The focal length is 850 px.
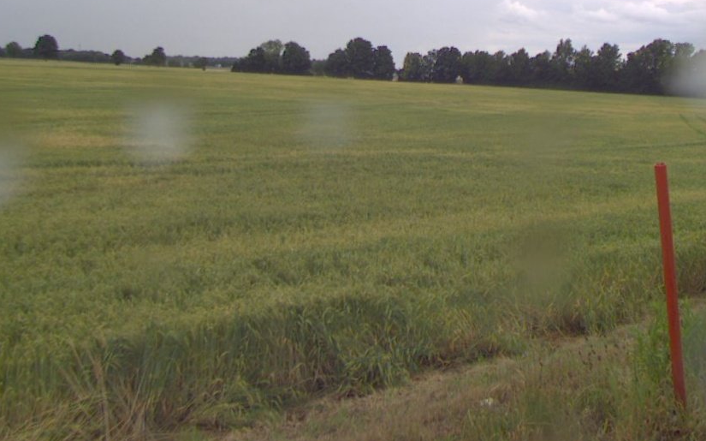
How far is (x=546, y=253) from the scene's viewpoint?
10.8m

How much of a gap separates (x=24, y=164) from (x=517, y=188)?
11050 mm

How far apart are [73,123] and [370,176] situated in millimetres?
16731

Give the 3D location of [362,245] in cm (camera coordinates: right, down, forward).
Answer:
(13, 31, 1128)

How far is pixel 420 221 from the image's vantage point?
14055 millimetres

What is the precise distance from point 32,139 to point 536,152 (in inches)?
658

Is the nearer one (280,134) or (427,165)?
(427,165)

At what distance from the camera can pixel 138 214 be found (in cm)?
1318

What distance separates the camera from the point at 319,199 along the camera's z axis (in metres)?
15.7

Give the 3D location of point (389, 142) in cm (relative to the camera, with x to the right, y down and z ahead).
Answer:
(139, -282, 3190)

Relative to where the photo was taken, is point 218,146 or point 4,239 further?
point 218,146

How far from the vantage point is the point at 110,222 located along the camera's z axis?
39.3 feet

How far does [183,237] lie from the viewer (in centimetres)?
1190

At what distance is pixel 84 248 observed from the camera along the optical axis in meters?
10.7

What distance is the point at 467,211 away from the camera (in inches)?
610

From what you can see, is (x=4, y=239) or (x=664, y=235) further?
(x=664, y=235)

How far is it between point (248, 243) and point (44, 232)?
2659mm

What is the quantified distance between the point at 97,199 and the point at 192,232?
3299mm

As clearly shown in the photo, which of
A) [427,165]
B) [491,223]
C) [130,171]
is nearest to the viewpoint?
[491,223]

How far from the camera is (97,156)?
20.9 m

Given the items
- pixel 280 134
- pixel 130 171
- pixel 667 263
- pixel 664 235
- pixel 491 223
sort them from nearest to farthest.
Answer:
pixel 667 263 < pixel 664 235 < pixel 491 223 < pixel 130 171 < pixel 280 134

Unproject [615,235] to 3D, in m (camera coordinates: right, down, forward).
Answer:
(3.84, 0.20, 12.43)

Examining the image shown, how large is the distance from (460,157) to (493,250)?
1496 cm
